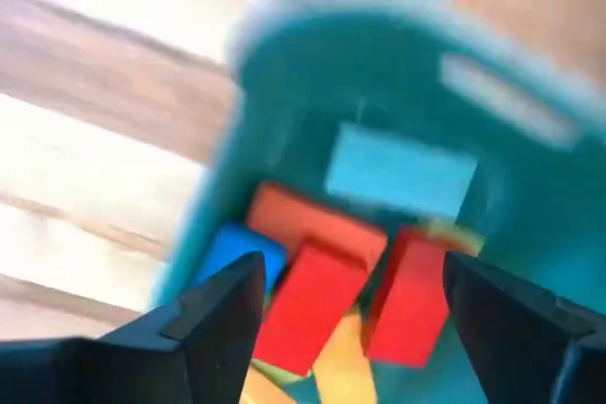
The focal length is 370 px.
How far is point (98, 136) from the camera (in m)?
0.161
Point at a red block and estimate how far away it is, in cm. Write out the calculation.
Pixel: (314, 296)
Endpoints: (276, 293), (337, 324)
Span in the image = sqrt((337 - 276)^2 + (324 - 293)^2) = 68 px
Physical span ≈ 3.2 cm
Depth = focal length * physical span / span in the image = 370 * 3.2 / 68 = 17.4 cm
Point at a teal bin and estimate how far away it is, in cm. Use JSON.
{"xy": [569, 207], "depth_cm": 18.0}
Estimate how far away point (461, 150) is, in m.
0.171
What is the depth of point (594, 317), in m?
0.067
